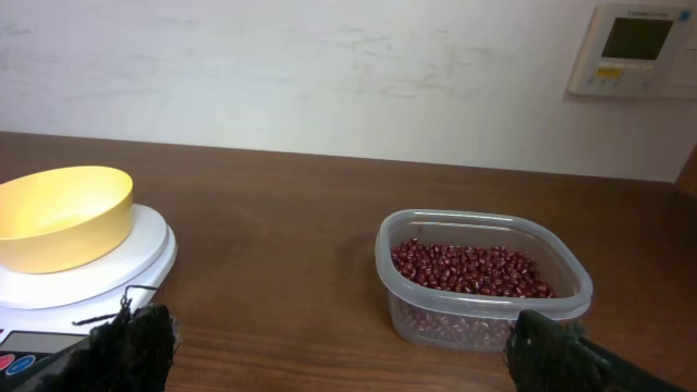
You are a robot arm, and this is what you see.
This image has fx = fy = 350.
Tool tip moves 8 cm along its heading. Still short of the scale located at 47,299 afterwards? Yep
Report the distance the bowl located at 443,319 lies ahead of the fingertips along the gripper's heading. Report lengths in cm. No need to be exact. Roughly 13 cm
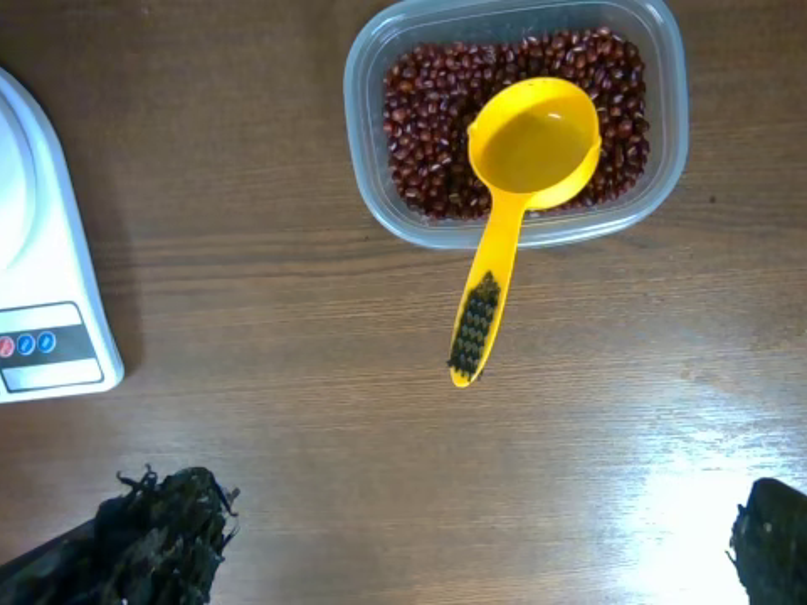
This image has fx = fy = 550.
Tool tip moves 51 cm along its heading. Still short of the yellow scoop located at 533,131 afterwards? Nope
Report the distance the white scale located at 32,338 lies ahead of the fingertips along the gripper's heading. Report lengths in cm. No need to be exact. Roughly 23 cm
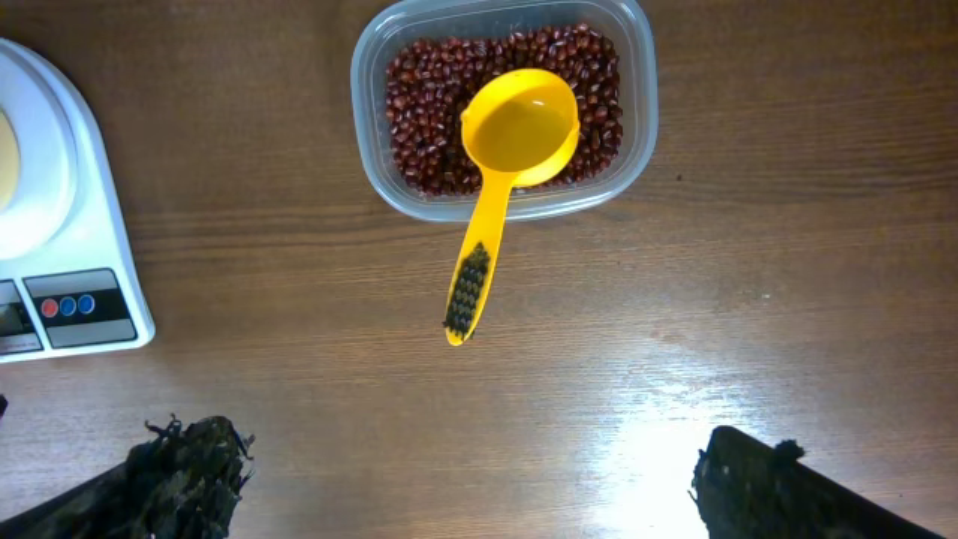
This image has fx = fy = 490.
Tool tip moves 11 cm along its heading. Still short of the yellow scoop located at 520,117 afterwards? Yep
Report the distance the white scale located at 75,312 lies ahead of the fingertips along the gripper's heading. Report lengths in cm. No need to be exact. Roughly 23 cm
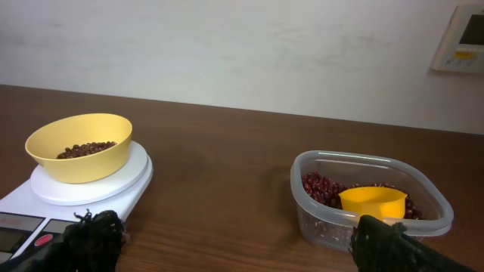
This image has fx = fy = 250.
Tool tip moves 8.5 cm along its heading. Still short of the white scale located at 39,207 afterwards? Yep
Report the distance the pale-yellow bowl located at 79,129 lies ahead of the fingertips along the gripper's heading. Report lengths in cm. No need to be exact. Roughly 26 cm
